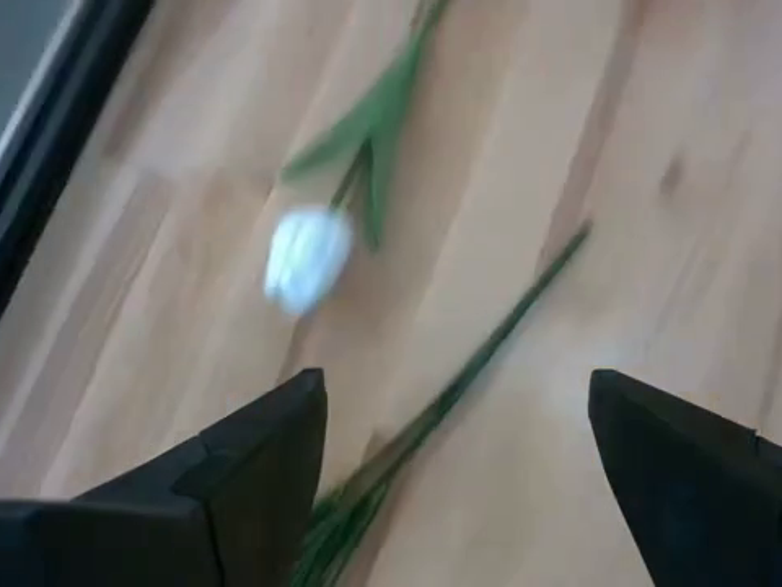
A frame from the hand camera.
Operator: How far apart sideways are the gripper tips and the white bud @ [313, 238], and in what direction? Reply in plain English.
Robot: I'd say 5.3 centimetres to the left.
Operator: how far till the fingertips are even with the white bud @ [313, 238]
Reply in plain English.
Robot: 12.3 centimetres from the fingertips.
